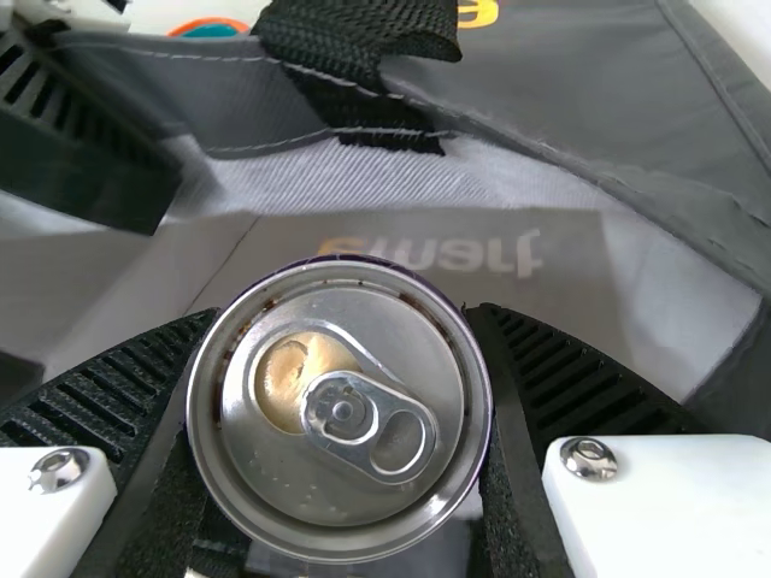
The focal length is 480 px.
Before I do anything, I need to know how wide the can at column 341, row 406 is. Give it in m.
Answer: 0.05
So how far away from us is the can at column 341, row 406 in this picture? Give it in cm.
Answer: 8
